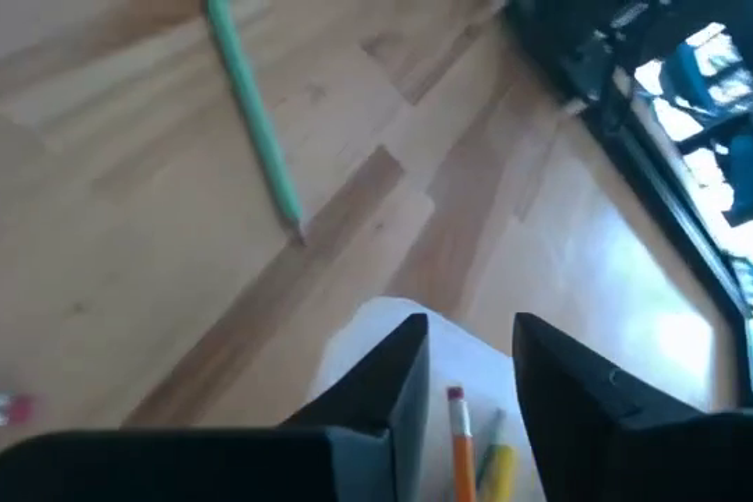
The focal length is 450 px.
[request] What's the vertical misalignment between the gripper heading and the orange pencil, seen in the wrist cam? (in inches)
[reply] Estimate: 3.0 in down.
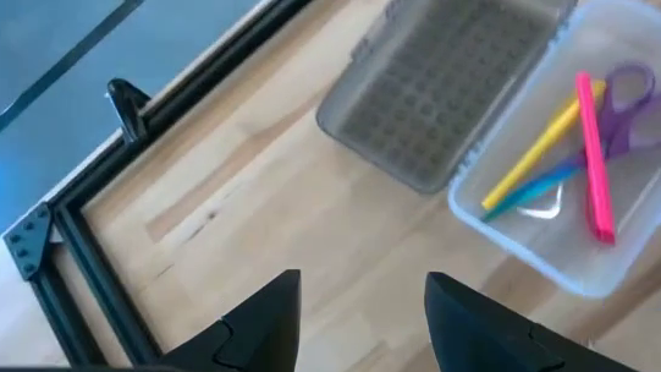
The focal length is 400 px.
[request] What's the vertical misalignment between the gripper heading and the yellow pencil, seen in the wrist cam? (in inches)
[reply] Estimate: 1.1 in up.
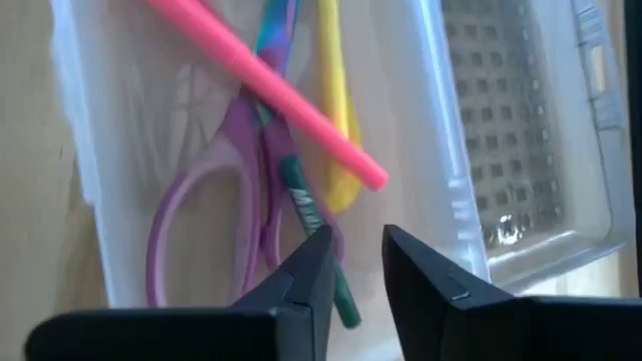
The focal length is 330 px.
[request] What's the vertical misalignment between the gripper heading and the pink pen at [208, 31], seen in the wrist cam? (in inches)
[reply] Estimate: 2.6 in up.
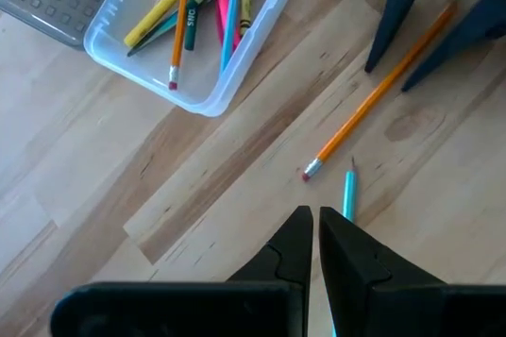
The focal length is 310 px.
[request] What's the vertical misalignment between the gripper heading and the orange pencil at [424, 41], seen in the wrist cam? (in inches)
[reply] Estimate: 2.7 in up.
